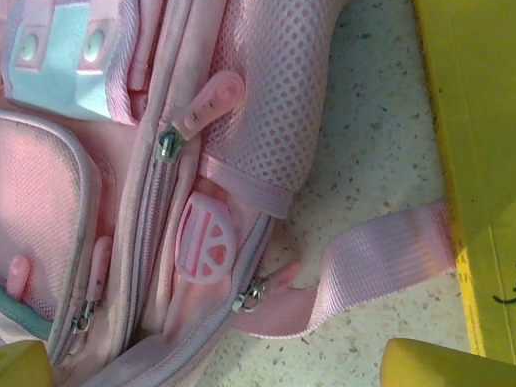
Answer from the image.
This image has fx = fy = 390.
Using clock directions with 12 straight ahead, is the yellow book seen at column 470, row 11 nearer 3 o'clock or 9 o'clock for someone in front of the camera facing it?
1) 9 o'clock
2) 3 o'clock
1) 9 o'clock
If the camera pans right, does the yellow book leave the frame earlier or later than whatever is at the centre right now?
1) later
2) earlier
1) later
